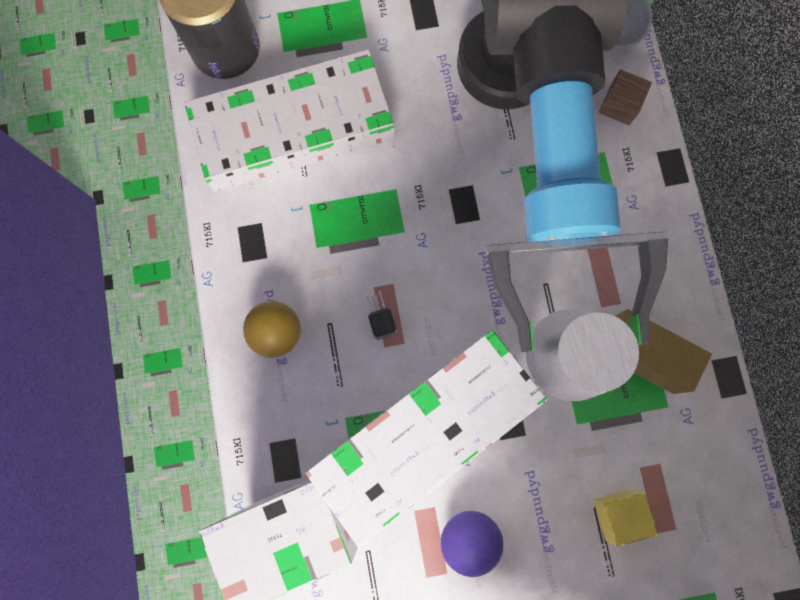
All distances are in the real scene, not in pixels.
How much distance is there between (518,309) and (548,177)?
0.295 ft

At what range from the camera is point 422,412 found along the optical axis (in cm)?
47.2

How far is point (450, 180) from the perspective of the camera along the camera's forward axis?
0.72 meters

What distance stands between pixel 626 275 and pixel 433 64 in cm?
29.9

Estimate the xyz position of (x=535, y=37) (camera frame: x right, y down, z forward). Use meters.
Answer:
(0.090, -0.174, 0.465)

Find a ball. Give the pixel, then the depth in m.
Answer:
(271, 329), 0.643 m

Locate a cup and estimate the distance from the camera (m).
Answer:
[581,354], 0.420 m

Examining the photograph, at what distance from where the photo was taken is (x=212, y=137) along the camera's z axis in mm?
695

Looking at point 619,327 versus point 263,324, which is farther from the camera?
point 263,324

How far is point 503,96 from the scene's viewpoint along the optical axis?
2.319ft

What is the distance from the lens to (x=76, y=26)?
1489 mm

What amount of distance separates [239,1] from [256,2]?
113 millimetres

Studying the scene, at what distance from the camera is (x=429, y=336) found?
0.70m

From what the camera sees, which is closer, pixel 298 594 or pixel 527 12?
pixel 527 12

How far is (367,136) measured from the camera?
706 millimetres

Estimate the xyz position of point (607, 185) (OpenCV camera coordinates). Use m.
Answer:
(0.134, -0.074, 0.453)

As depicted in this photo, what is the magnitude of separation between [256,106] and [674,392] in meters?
0.50

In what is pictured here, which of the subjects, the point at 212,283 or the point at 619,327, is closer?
the point at 619,327

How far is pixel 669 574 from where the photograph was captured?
654mm
